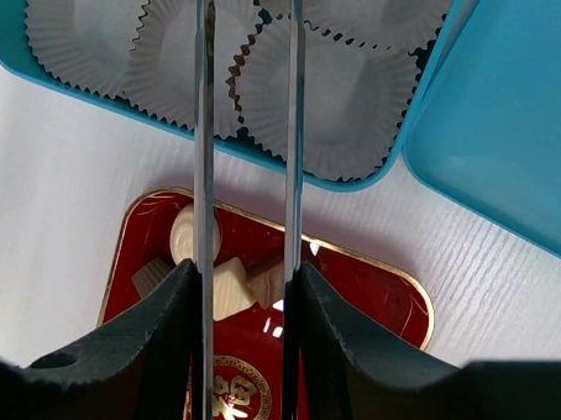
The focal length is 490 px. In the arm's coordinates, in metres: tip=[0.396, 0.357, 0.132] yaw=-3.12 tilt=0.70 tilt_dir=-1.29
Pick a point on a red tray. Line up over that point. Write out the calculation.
Red tray: at (383, 292)
Where the gripper would land: (294, 206)
Error right in the picture ≈ 0.048 m
Error up in the picture ≈ -0.044 m
Picture right, in the arm's axes = (cos(yaw), sin(yaw)) = (cos(-3.12), sin(-3.12)) = (-1.000, -0.022)
Picture up, in the arm's axes = (-sin(yaw), cos(yaw)) = (0.022, -1.000)
Move = error right × picture right + error up × picture up = 0.048 × (-1.000, -0.022) + (-0.044) × (0.022, -1.000) = (-0.049, 0.043) m
Target = tip + move = (0.396, 0.357) + (-0.049, 0.043) = (0.347, 0.400) m
Length of the move = √((-0.049)² + 0.043²) = 0.065 m
Lined up to begin with (within 0.02 m)? 0.065 ≥ 0.02, so no
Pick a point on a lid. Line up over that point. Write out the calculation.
Lid: at (529, 132)
Where the gripper would land: (294, 206)
Error right in the picture ≈ 0.109 m
Error up in the picture ≈ 0.040 m
Picture right, in the arm's axes = (cos(yaw), sin(yaw)) = (cos(-3.12), sin(-3.12)) = (-1.000, -0.022)
Picture up, in the arm's axes = (-sin(yaw), cos(yaw)) = (0.022, -1.000)
Move = error right × picture right + error up × picture up = 0.109 × (-1.000, -0.022) + 0.040 × (0.022, -1.000) = (-0.108, -0.042) m
Target = tip + move = (0.396, 0.357) + (-0.108, -0.042) = (0.288, 0.315) m
Length of the move = √((-0.108)² + (-0.042)²) = 0.116 m
Lined up to begin with (within 0.02 m)? 0.116 ≥ 0.02, so no
